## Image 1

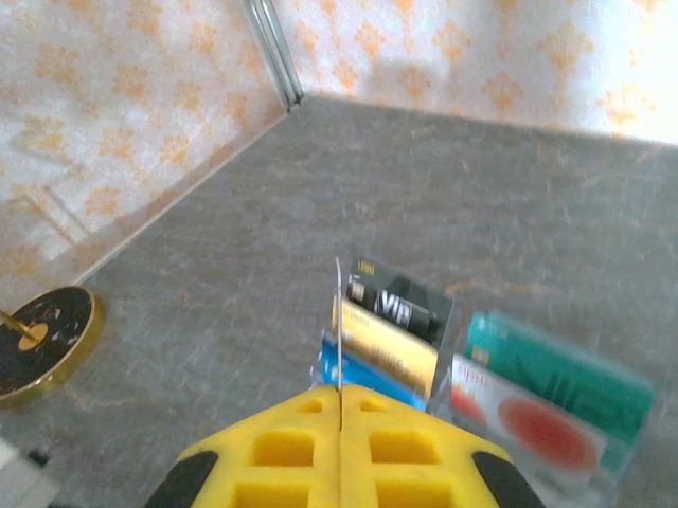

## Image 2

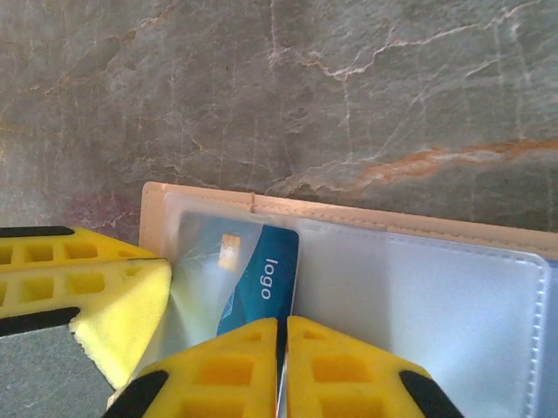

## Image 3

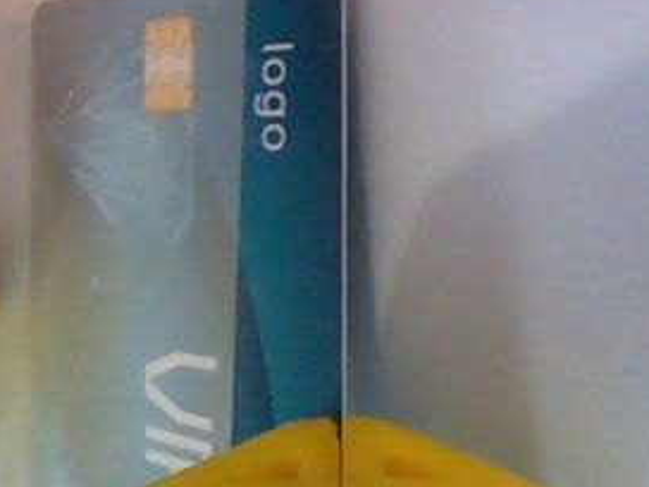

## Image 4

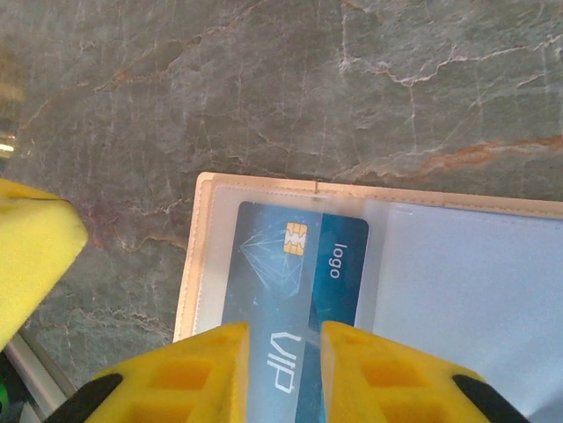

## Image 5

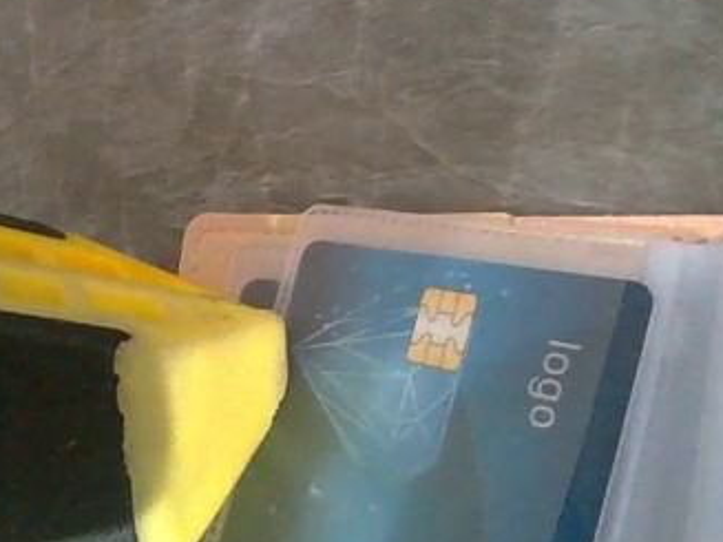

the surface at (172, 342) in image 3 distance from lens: 0.12m
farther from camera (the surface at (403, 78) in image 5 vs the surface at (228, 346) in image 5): the surface at (403, 78) in image 5
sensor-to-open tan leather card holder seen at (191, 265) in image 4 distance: 0.16m
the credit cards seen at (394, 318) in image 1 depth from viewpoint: 0.29m
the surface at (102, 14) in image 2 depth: 0.17m
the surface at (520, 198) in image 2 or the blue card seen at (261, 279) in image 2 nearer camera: the surface at (520, 198) in image 2
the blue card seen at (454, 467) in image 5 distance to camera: 0.12m
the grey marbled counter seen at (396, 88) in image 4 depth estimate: 0.12m
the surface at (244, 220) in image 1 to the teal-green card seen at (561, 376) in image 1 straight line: 0.44m
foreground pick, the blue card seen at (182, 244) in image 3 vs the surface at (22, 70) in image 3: the blue card seen at (182, 244) in image 3
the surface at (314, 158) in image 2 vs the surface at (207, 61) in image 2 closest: the surface at (314, 158) in image 2
